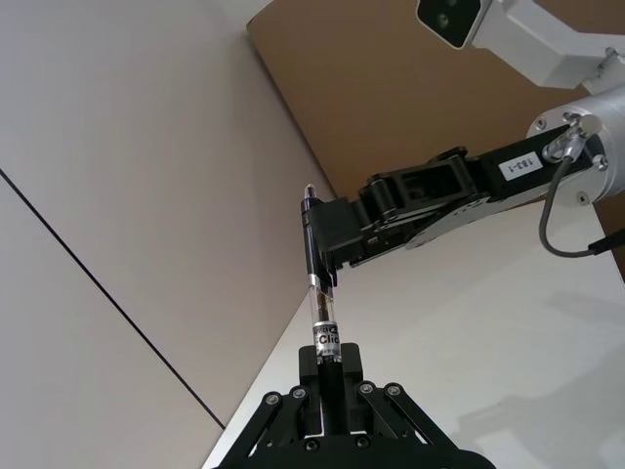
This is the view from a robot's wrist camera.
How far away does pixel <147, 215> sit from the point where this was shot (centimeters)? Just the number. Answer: 54
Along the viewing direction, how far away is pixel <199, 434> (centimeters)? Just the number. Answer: 52
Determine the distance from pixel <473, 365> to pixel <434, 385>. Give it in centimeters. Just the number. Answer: 5
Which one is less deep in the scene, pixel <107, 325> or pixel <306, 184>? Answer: pixel <107, 325>
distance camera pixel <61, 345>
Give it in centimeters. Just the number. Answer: 42
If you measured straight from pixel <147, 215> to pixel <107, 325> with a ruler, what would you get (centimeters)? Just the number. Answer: 16
